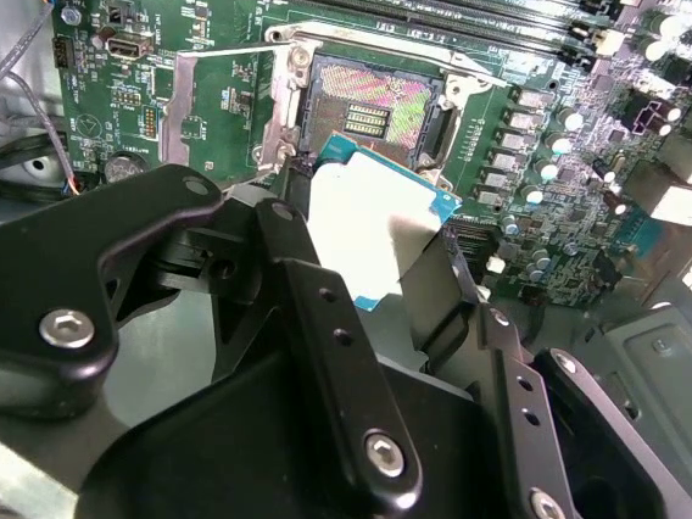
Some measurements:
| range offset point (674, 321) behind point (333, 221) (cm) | 8.2 |
